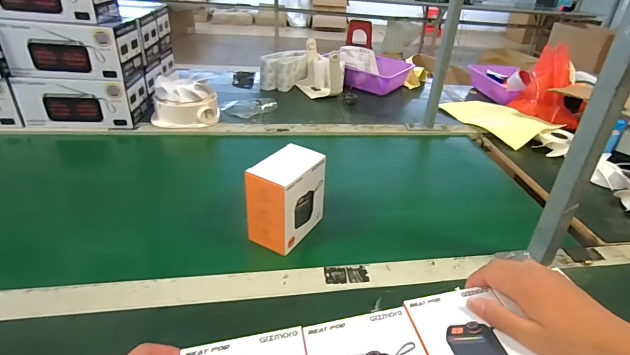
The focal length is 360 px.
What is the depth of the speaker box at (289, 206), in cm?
50.4
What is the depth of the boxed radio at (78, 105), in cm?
74.2
